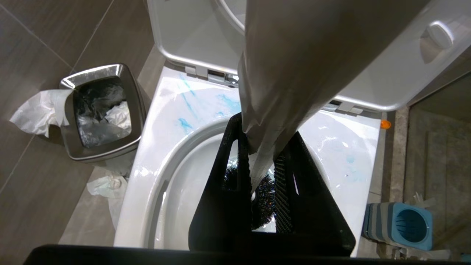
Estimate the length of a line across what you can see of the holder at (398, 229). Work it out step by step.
Actual size ~ 10.9 cm
Edge pixels: (396, 245), (402, 202)
Size in pixels = sqrt((402 - 396)**2 + (245 - 202)**2) = 43 px
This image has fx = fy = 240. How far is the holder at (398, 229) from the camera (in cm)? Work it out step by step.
Depth = focal length * actual size / size in pixels = 240 * 10.9 / 43 = 60.8 cm
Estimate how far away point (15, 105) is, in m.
0.483
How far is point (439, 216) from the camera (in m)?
0.743
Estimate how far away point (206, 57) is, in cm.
37.4
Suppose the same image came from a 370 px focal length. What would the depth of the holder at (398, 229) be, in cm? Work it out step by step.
Depth = focal length * actual size / size in pixels = 370 * 10.9 / 43 = 93.8 cm
